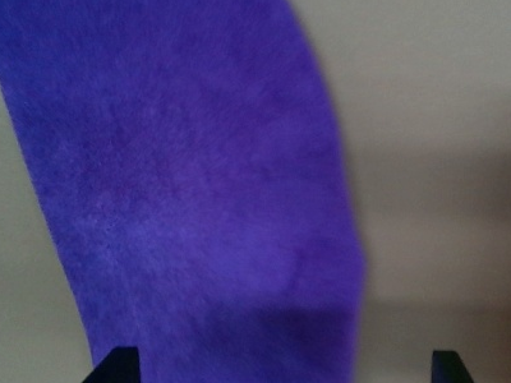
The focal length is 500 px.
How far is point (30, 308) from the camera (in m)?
0.236
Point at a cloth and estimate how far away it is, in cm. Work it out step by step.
Location: (165, 96)
Edge pixels: (44, 212), (333, 113)
Size in the image = sqrt((333 - 44)^2 + (212 - 113)^2) = 305 px
Real size ≈ 13.7 cm
Depth = focal length * real size / size in the image = 500 * 13.7 / 305 = 22.5 cm
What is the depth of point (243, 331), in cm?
21.8
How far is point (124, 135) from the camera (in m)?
0.213
